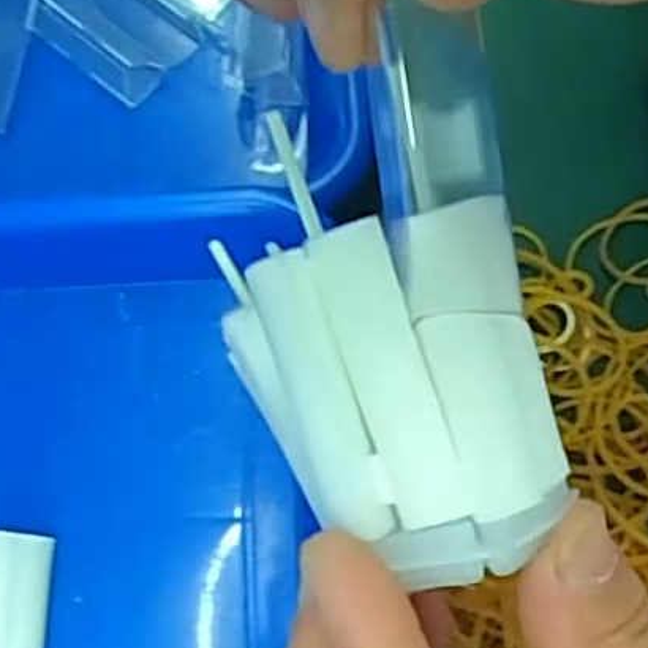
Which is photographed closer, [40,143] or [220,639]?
[220,639]

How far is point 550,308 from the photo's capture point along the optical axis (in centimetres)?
30.1

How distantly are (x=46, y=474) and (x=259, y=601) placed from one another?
0.07m

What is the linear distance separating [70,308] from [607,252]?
6.56 inches

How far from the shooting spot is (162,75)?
1.095ft

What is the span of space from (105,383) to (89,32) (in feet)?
0.42

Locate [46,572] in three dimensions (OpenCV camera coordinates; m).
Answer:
(-0.078, 0.070, 0.271)

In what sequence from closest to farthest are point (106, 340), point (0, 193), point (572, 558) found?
point (572, 558) < point (106, 340) < point (0, 193)

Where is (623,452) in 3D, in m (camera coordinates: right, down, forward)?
(0.086, 0.037, 0.282)

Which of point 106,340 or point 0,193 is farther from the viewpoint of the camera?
point 0,193

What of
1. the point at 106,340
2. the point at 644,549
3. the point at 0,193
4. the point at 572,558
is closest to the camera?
the point at 572,558

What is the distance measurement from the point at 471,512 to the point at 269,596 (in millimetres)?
144

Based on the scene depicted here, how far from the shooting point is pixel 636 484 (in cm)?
27.5

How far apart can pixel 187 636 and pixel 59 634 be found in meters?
0.04

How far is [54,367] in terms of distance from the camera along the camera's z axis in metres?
0.29

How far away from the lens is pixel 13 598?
0.27 meters

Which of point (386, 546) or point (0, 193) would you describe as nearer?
point (386, 546)

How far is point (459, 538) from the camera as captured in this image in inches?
5.53

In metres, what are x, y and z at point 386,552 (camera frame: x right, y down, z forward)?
(0.009, 0.034, 0.145)

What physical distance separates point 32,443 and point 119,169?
0.10 meters

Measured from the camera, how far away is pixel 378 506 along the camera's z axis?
0.15 m

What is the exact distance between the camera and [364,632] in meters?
0.13

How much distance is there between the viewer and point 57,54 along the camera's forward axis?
337 millimetres
